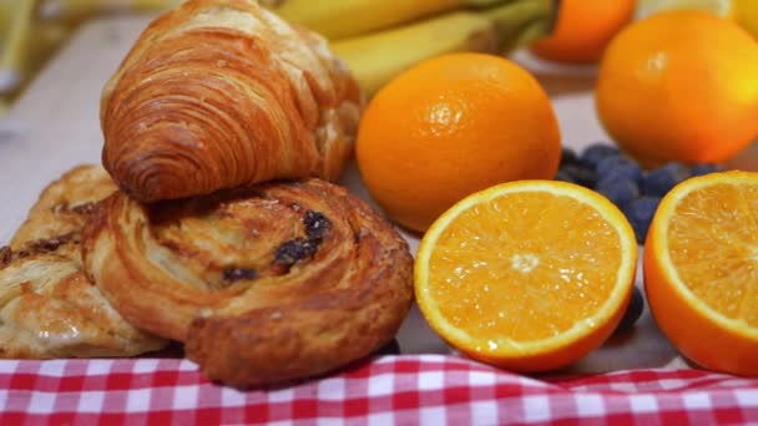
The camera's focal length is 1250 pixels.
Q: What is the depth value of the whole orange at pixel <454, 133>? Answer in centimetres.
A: 46.1
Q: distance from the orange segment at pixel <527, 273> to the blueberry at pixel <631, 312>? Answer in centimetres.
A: 5.2
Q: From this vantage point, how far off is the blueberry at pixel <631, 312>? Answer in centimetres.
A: 43.7
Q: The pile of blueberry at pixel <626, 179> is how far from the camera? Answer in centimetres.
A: 49.3
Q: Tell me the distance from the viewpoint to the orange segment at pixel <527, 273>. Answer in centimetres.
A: 40.8
